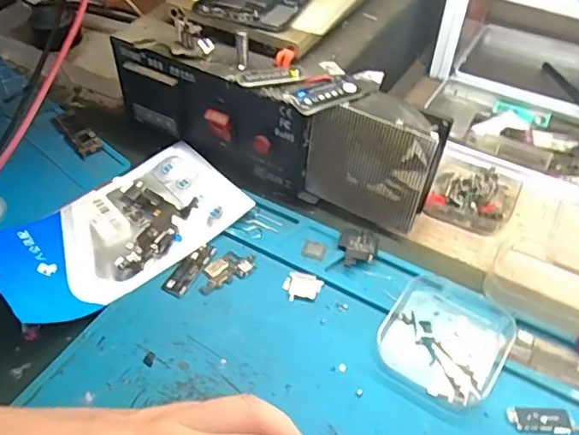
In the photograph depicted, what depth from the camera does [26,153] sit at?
1.300 ft

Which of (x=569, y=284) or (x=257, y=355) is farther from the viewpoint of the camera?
(x=569, y=284)

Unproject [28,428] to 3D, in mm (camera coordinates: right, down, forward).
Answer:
(-96, 78, 195)

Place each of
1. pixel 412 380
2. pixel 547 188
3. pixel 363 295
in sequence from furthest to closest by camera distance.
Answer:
pixel 547 188, pixel 363 295, pixel 412 380

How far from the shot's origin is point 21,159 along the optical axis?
1.279 feet

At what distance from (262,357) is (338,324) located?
0.050 m

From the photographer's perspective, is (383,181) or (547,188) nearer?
(383,181)

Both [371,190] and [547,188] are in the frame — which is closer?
[371,190]

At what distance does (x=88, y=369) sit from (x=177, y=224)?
0.112 metres

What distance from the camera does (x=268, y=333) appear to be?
1.039 ft

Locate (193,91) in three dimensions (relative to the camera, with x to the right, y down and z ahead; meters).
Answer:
(-0.066, -0.086, 0.369)

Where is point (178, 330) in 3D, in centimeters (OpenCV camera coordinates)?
(-6.5, 6.6, 31.5)

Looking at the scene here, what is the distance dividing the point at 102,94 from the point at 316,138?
248 mm

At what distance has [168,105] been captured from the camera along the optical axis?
0.386m

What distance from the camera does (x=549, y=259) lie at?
14.50 inches

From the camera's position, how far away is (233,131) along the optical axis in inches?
14.75

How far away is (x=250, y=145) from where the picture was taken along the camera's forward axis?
373 mm

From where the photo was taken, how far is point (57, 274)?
332mm

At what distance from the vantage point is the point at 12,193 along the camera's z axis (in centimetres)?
37.9

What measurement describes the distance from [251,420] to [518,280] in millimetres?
209

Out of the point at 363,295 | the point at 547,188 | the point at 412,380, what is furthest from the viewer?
the point at 547,188

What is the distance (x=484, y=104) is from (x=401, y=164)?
18.4cm

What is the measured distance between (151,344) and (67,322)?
0.167ft
